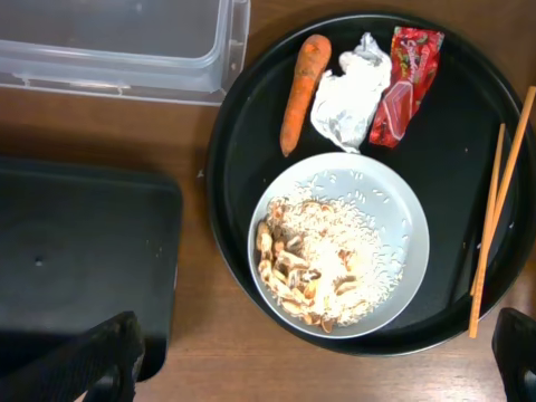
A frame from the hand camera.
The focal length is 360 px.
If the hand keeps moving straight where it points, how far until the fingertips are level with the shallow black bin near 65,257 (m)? The approach-axis offset between the TCP and the shallow black bin near 65,257 is 0.219 m.
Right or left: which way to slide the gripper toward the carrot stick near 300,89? From the hand's current position, the carrot stick near 300,89 is to the left.
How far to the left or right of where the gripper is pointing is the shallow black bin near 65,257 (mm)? The lateral move that lines the hand up with the shallow black bin near 65,257 is 249 mm to the left.
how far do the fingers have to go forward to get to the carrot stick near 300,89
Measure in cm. Along the tool axis, the carrot stick near 300,89 sits beyond the tool tip by 30.8 cm.
